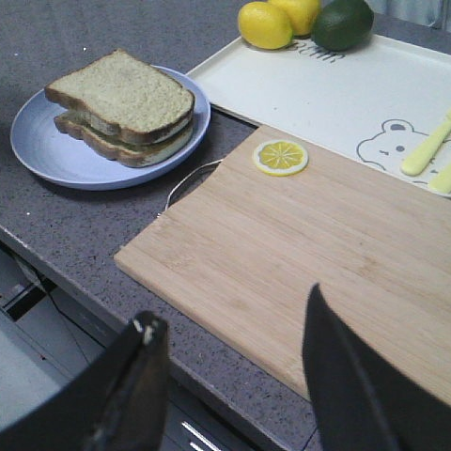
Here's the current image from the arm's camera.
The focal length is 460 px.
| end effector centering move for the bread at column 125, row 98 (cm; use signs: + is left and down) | [11.4, -1.2] |
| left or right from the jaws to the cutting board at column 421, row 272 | right |
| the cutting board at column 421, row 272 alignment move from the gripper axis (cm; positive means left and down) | [-15.9, 11.0] |
